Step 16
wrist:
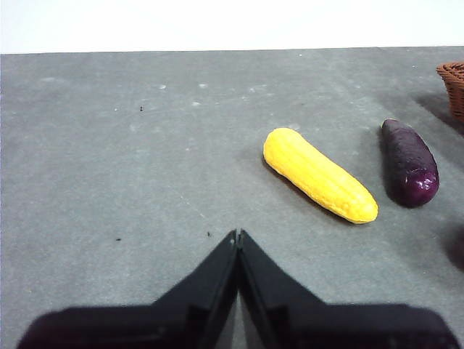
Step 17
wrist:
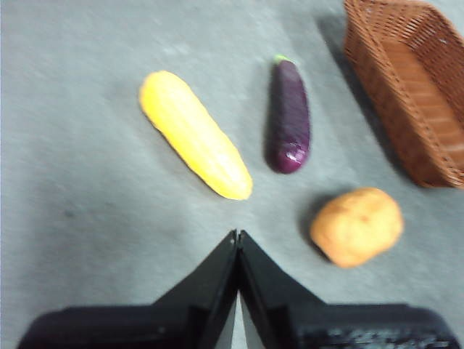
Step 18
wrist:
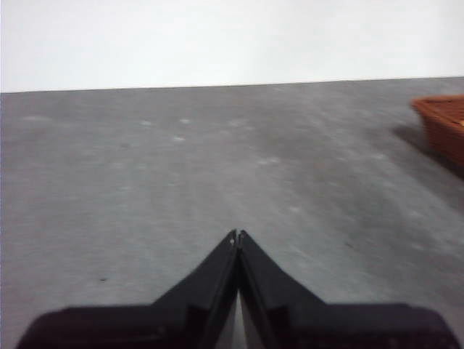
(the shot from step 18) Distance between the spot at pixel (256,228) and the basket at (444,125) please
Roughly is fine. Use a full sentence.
Taking depth into account, the spot at pixel (256,228) and the basket at (444,125) are 289mm apart.

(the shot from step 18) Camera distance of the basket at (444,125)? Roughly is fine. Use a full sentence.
The camera depth at the basket at (444,125) is 426mm.

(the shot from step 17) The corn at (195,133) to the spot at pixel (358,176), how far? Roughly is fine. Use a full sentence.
The corn at (195,133) and the spot at pixel (358,176) are 197mm apart.

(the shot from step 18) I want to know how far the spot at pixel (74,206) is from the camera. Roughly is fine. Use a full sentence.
The camera sees the spot at pixel (74,206) at a depth of 351mm.

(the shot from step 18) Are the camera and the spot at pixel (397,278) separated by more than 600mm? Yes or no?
no

